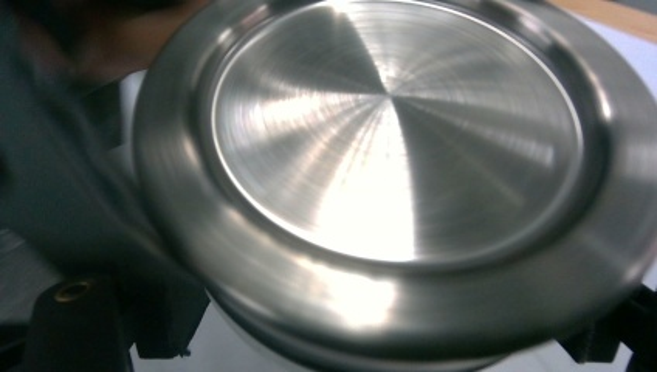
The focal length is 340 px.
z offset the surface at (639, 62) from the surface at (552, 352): 146 mm
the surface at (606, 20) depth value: 364 mm
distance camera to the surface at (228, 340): 189 mm
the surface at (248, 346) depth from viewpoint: 186 mm
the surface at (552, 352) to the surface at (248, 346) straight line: 156 mm
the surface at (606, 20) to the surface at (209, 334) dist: 486 mm
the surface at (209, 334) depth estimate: 192 mm
